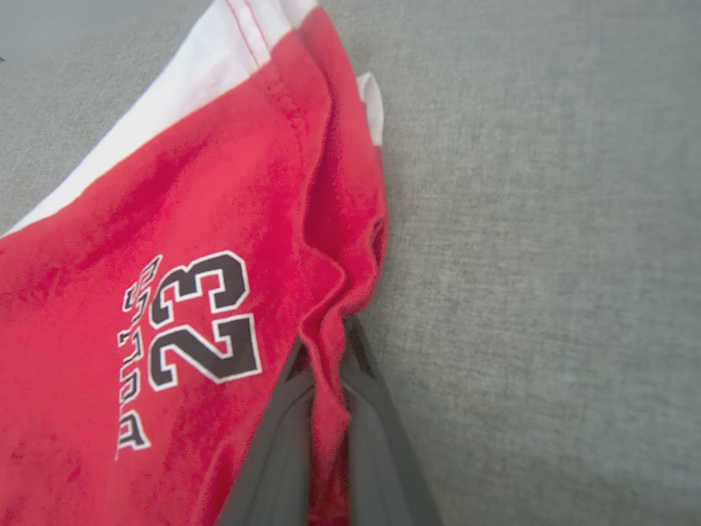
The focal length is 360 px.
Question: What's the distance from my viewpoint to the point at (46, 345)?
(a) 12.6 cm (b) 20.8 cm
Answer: a

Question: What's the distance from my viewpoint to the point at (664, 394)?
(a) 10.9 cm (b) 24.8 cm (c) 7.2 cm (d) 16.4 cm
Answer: c

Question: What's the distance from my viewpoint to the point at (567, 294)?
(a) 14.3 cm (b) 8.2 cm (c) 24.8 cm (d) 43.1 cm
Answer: b

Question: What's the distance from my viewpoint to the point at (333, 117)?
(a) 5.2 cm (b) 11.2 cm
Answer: b

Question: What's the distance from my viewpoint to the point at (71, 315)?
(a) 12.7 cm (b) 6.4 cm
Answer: a

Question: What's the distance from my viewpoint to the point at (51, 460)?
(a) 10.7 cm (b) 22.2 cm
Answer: a

